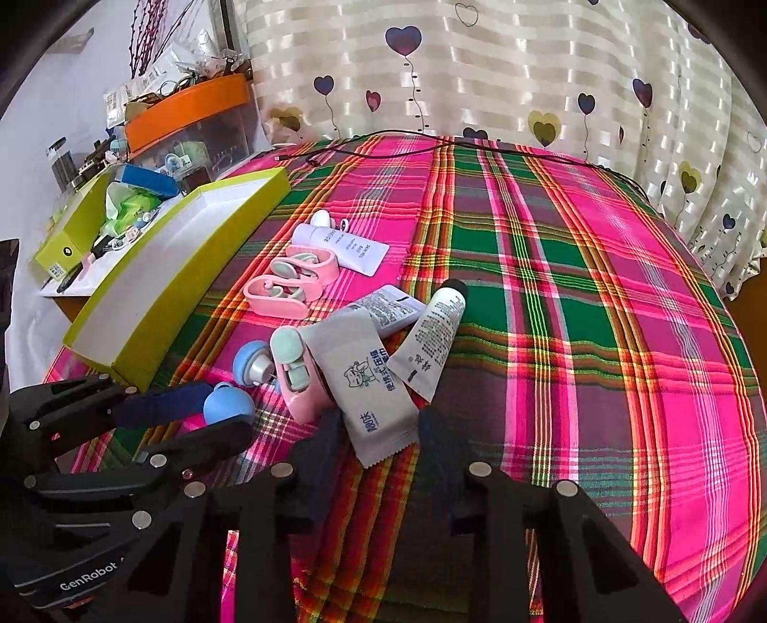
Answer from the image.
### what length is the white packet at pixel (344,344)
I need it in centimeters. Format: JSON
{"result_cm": 6.9}

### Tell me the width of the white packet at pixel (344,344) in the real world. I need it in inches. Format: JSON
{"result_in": 1.0}

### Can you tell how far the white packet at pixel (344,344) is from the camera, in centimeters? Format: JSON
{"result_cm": 13.1}

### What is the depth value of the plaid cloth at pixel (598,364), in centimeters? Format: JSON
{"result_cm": 13.3}

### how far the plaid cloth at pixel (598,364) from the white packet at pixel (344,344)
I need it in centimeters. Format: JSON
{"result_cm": 13.9}

